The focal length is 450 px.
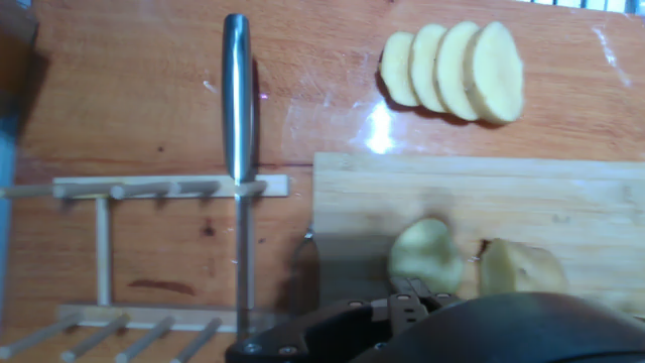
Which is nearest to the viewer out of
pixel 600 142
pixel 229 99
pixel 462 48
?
pixel 229 99

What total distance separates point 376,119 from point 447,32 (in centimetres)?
9.5

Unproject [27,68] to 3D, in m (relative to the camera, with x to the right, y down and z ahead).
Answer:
(-0.285, -0.109, 0.431)

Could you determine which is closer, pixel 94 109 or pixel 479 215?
pixel 479 215

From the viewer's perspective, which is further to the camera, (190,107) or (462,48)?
(190,107)

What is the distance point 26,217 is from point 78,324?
0.114 meters

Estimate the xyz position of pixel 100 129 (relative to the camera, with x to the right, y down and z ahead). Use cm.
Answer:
(-21.5, -5.1, 43.0)

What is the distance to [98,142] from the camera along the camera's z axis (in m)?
0.431

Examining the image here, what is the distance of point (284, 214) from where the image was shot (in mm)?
424

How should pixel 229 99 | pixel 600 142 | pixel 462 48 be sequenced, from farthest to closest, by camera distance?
pixel 600 142 > pixel 462 48 > pixel 229 99

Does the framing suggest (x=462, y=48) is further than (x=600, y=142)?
No

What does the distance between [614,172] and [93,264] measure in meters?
0.478

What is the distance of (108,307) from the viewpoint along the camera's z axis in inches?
16.58

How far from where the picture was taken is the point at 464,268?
0.403 meters

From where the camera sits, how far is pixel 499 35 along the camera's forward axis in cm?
38.9

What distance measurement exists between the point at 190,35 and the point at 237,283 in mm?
234

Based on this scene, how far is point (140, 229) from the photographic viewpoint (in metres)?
0.430

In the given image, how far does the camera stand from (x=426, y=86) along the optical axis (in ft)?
1.276

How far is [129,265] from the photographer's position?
43.0 cm

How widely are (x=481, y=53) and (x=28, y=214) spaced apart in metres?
0.437

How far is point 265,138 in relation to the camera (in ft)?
1.395

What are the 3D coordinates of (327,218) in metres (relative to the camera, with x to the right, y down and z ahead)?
(-0.002, 0.031, 0.406)

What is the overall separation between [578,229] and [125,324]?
16.17 inches
